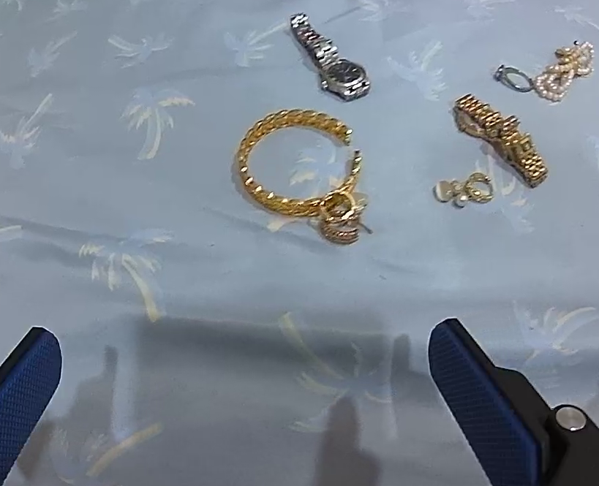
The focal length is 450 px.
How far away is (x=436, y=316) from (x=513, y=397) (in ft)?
0.286

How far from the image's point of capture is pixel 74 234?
0.191 metres

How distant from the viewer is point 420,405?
15.1 centimetres

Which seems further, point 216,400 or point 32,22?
point 32,22

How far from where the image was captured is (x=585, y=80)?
0.776 ft

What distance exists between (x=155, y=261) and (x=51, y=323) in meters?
0.054

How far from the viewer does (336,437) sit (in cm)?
14.8

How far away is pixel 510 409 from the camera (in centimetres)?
7.8

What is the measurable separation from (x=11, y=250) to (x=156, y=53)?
0.516 feet

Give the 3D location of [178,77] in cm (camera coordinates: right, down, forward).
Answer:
(-7.1, -9.8, 24.7)

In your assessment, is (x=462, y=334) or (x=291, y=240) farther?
(x=291, y=240)

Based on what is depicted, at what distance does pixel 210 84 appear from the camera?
0.793 feet

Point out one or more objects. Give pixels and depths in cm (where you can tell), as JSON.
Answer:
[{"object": "small pearl earring", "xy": [463, 189], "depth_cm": 19.7}, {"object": "silver watch", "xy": [332, 66], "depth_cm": 23.5}, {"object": "pearl bracelet", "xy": [566, 70]}, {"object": "silver ring", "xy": [513, 78]}, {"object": "gold chain bracelet", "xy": [294, 170]}, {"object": "gold watch", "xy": [501, 139], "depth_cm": 20.3}]

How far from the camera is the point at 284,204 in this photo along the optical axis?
192 mm

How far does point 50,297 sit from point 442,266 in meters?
0.168

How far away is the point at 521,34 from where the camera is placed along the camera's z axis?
0.262 metres

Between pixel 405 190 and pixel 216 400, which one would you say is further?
pixel 405 190

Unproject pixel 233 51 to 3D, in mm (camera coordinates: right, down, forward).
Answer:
(-39, -118, 258)
